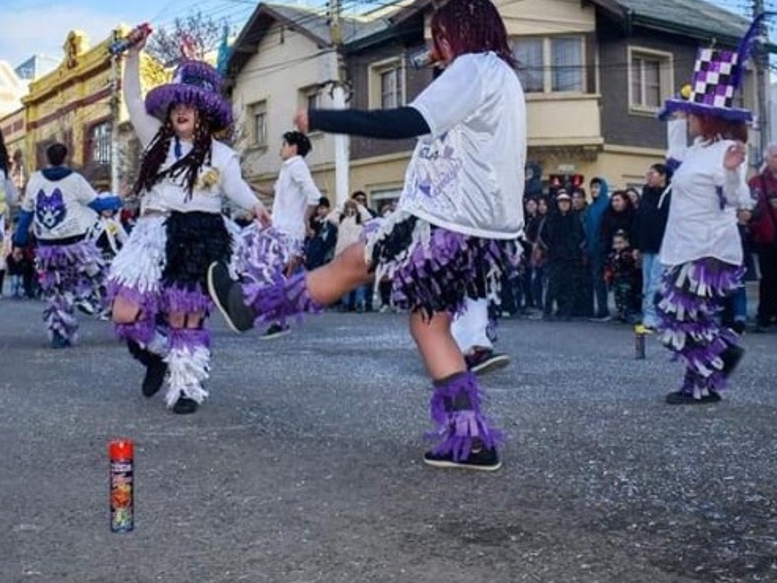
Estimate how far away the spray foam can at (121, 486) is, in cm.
335.0
